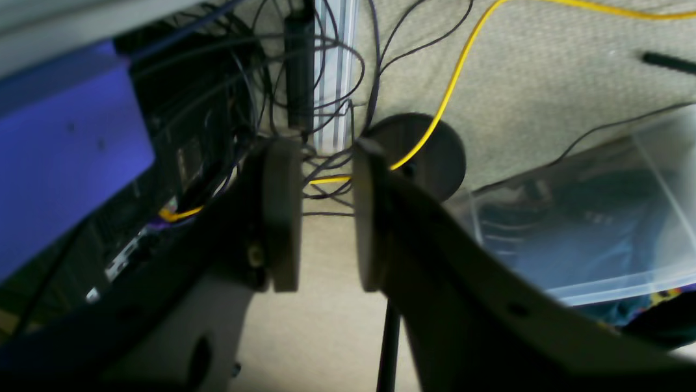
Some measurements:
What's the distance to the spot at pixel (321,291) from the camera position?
110.8 centimetres.

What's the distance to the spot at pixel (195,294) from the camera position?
6.5 centimetres.

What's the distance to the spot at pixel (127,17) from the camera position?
13.6 centimetres.

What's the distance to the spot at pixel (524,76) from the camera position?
59.9 centimetres.

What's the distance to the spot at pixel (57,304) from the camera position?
37.5 centimetres.

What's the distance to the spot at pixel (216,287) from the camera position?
7.5 centimetres.

